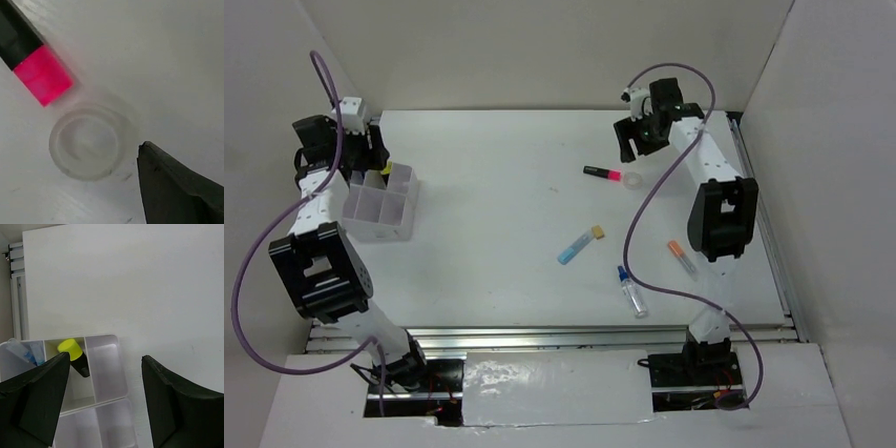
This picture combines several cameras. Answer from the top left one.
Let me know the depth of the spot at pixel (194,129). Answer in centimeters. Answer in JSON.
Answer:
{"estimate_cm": 24}
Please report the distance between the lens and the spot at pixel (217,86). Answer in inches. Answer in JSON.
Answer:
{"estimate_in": 9}
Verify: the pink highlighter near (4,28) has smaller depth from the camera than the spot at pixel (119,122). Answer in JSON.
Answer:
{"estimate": true}
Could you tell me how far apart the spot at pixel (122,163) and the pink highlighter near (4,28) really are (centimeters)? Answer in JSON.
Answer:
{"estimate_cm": 12}
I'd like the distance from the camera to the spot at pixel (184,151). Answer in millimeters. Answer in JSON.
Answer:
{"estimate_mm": 248}
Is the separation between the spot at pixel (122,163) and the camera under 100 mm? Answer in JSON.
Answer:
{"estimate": false}
